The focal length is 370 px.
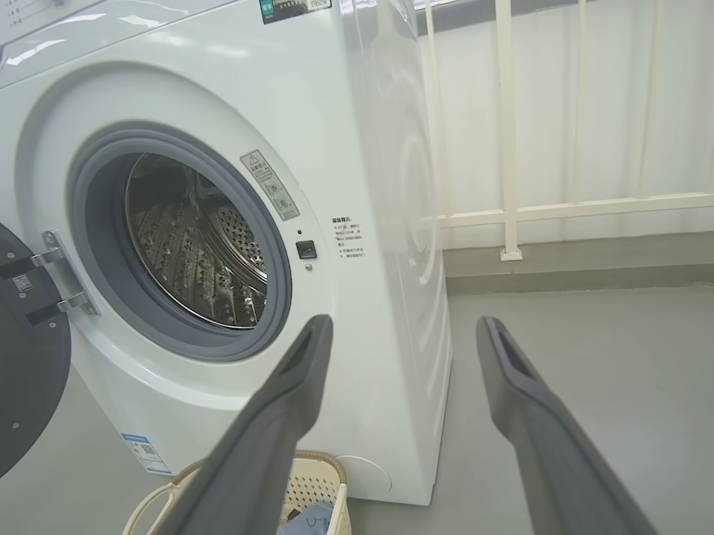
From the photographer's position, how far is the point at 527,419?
69mm

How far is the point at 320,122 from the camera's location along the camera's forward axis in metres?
0.36

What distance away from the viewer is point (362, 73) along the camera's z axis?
1.217ft

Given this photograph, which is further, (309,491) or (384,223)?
(309,491)

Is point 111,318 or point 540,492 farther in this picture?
point 111,318

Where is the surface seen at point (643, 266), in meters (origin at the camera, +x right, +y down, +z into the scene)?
(0.853, -0.007, 1.011)

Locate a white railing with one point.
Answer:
[587, 208]

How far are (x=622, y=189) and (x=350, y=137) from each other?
1.19m

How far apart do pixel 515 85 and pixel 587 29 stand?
23.5 cm

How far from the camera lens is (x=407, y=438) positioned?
49.7 centimetres

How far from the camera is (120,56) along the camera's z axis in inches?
16.09

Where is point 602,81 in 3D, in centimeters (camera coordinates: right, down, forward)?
(73.3, -56.3, 106.3)

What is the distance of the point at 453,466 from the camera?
63.4 cm

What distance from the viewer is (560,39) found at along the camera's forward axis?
1065 mm

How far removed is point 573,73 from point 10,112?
4.258 feet

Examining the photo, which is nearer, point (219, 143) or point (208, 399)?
point (219, 143)

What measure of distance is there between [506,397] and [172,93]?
1.526 ft

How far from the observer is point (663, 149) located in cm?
104.9
